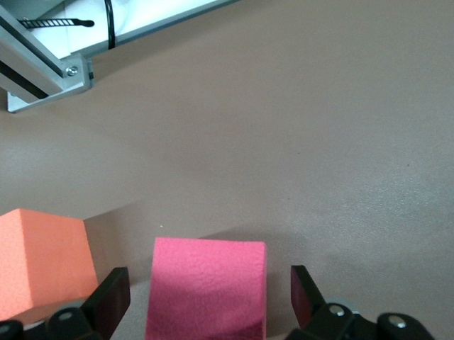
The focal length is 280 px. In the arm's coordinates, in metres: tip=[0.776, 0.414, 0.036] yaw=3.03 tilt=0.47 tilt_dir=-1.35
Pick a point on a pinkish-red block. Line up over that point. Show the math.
Pinkish-red block: pixel (213, 269)
Where the gripper would land: (210, 270)
Error right in the image ≈ 0.007 m
Error up in the image ≈ 0.001 m
Image right, in the arm's axes = (cos(yaw), sin(yaw)) = (cos(3.03), sin(3.03)) = (-0.994, 0.111)
Image up, in the arm's axes = (-sin(yaw), cos(yaw)) = (-0.111, -0.994)
Move = error right * image right + error up * image up = 0.007 * (-0.994, 0.111) + 0.001 * (-0.111, -0.994) = (-0.007, 0.000) m
New position = tip + move = (0.776, 0.414) + (-0.007, 0.000) = (0.769, 0.414) m
Length of the move = sqrt((-0.007)^2 + 0.000^2) = 0.007 m
Lined up before the move (within 0.02 m)? 0.007 < 0.02, so yes
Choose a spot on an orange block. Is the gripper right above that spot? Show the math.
Orange block: pixel (42, 263)
Where the gripper would land: (210, 270)
Error right in the image ≈ -0.107 m
Error up in the image ≈ 0.006 m
Image right, in the arm's axes = (cos(yaw), sin(yaw)) = (cos(3.03), sin(3.03)) = (-0.994, 0.111)
Image up, in the arm's axes = (-sin(yaw), cos(yaw)) = (-0.111, -0.994)
Move = error right * image right + error up * image up = -0.107 * (-0.994, 0.111) + 0.006 * (-0.111, -0.994) = (0.106, -0.018) m
New position = tip + move = (0.776, 0.414) + (0.106, -0.018) = (0.882, 0.396) m
Length of the move = sqrt(0.106^2 + (-0.018)^2) = 0.108 m
Lined up (within 0.02 m)? 0.108 >= 0.02, so no
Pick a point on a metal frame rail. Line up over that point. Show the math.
Metal frame rail: pixel (50, 67)
Where the gripper would land: (210, 270)
Error right in the image ≈ -0.155 m
Error up in the image ≈ 0.178 m
Image right, in the arm's axes = (cos(yaw), sin(yaw)) = (cos(3.03), sin(3.03)) = (-0.994, 0.111)
Image up, in the arm's axes = (-sin(yaw), cos(yaw)) = (-0.111, -0.994)
Move = error right * image right + error up * image up = -0.155 * (-0.994, 0.111) + 0.178 * (-0.111, -0.994) = (0.134, -0.194) m
New position = tip + move = (0.776, 0.414) + (0.134, -0.194) = (0.910, 0.220) m
Length of the move = sqrt(0.134^2 + (-0.194)^2) = 0.236 m
Lined up before the move (within 0.02 m)? 0.236 >= 0.02, so no
